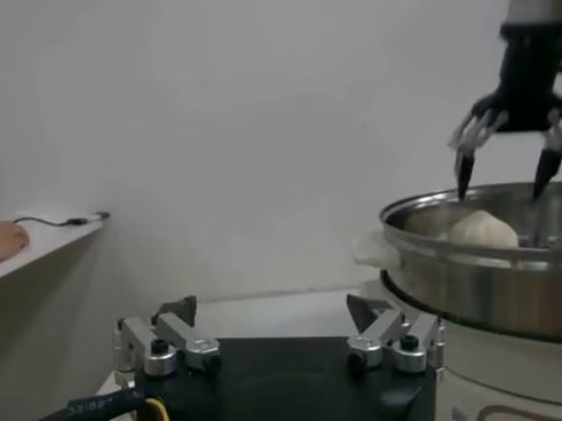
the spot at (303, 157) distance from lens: 74 cm.
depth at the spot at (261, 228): 77 cm.
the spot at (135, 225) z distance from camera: 77 cm.
